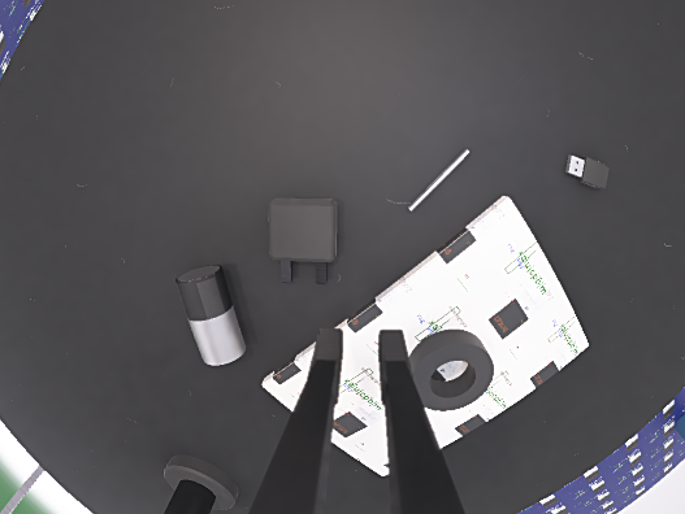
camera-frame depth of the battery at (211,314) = 19 cm
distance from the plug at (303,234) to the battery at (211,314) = 8 cm
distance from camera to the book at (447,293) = 20 cm
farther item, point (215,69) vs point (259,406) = Point (259,406)
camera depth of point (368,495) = 28 cm
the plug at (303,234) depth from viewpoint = 19 cm
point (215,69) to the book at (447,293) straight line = 21 cm
